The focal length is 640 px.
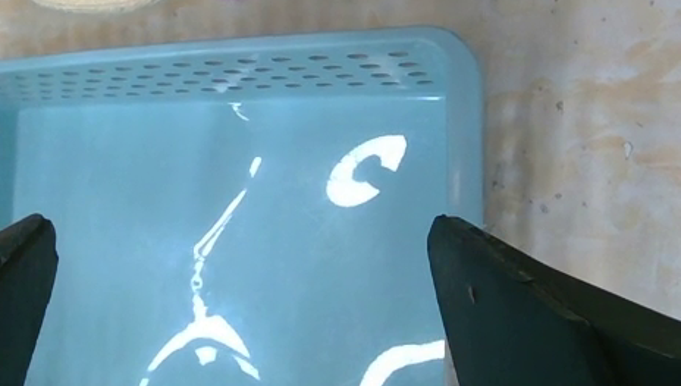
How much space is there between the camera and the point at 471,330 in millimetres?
128

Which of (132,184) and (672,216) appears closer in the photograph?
(672,216)

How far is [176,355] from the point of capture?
33.2cm

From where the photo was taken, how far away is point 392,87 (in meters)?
0.279

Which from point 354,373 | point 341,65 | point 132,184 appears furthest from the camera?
point 132,184

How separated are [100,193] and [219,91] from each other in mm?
100

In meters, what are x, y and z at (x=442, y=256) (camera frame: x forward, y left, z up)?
(0.145, -0.022, -0.014)

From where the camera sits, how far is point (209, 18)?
327mm

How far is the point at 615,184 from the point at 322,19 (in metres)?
0.148

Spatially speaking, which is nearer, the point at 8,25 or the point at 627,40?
the point at 627,40

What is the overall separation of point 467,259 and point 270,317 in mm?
200

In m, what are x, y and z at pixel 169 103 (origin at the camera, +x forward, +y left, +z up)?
(0.331, 0.092, 0.048)

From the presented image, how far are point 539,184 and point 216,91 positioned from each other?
0.153m

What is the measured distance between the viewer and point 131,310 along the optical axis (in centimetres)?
34.1

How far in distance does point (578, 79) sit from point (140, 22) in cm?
22.7

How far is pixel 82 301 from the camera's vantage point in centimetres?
35.1

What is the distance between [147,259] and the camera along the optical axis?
337 mm

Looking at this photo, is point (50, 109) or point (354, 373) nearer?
point (354, 373)

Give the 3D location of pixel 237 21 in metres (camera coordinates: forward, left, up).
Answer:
(0.322, 0.054, 0.089)

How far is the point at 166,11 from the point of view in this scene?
1.101ft

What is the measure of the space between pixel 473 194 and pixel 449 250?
0.066 metres

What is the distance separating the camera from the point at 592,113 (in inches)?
10.65

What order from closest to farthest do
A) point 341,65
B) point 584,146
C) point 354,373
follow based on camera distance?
point 341,65, point 584,146, point 354,373
